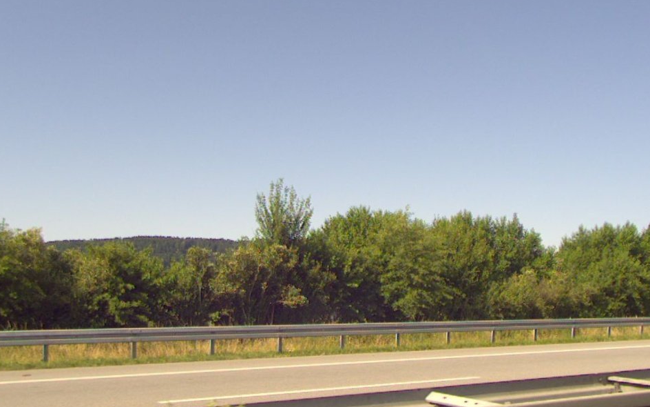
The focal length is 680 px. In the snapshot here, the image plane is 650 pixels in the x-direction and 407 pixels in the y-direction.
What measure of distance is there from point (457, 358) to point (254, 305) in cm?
1380

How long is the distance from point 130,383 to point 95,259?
1539 centimetres

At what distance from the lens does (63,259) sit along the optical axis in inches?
1000

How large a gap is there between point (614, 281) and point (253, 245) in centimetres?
2258

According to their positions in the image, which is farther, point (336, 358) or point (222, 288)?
point (222, 288)

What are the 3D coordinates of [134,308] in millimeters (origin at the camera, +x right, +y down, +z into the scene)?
(-7250, 3798, 25100)

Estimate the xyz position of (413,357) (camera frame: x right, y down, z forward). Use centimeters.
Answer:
(196, 332, 1513)

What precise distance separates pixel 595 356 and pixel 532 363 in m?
2.58

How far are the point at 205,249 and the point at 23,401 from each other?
17861 millimetres

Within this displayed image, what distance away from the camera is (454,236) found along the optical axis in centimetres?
3746

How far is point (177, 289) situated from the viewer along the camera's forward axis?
1011 inches

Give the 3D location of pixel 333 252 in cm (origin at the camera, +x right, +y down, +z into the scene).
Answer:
(36, 212, 3029)

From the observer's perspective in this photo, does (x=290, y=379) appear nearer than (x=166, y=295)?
Yes

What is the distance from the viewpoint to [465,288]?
35702mm

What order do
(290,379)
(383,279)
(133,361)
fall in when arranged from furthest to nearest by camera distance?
(383,279), (133,361), (290,379)

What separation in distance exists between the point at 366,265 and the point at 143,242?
11.0 metres

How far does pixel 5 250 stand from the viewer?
22.9 m

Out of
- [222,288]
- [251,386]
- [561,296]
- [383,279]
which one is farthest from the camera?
[561,296]

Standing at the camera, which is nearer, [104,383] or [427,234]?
[104,383]

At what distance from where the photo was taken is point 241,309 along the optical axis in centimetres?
2731

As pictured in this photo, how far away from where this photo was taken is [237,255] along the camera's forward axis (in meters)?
26.9

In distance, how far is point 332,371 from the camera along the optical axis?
485 inches

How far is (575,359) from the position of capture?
14.8 metres
